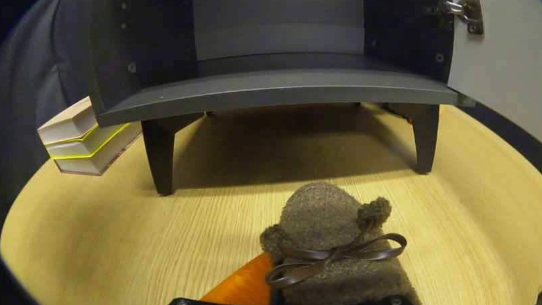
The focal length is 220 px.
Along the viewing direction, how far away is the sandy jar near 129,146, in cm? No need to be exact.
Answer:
Can't see any sandy jar
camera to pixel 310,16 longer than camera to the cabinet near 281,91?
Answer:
Yes
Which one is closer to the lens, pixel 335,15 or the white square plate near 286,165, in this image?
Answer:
Not in this picture
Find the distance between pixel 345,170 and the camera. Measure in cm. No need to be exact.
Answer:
Roughly 25 cm
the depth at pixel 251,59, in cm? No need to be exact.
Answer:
Roughly 31 cm
